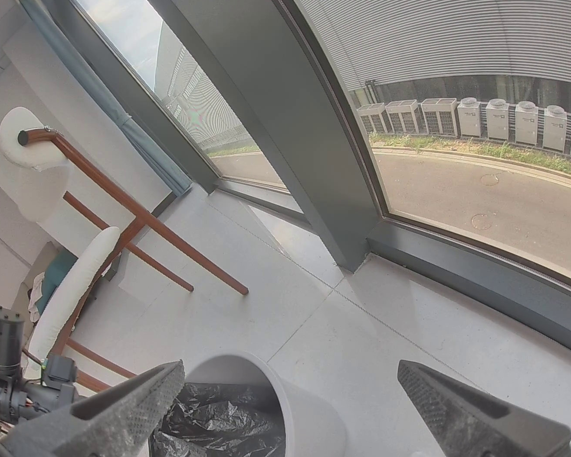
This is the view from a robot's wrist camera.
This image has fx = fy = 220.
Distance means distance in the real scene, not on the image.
[INFO] distance between the point at (304, 177) and the point at (240, 137): 64.1 cm
[INFO] sensor-to-point at (237, 88) distance: 29.1 cm
[INFO] depth reading for the point at (296, 245): 73.4 cm
[INFO] depth offset the point at (379, 162) relative to the point at (230, 425): 20.5 cm
[INFO] depth reading for the point at (304, 177): 38.6 cm
[INFO] distance camera to the point at (314, 192): 40.6 cm
[INFO] the point at (240, 137) depth (from camera): 91.1 cm
